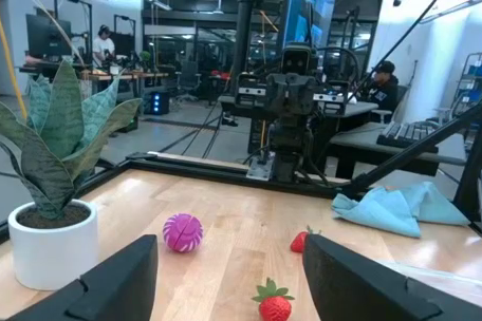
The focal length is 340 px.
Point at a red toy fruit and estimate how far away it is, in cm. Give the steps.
Position in the image: (274, 299)
Edges: (257, 296), (289, 315)
Apparent size = √((289 - 257)² + (315 - 296)²) = 37 px
Actual size ≈ 3.7 cm
Distance from the camera = focal length · actual size / apparent size = 340 · 3.7 / 37 = 34.0 cm
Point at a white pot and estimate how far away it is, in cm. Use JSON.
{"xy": [55, 253], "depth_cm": 36.3}
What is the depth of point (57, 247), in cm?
36.1
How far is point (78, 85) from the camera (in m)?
0.327
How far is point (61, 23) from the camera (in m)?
4.569
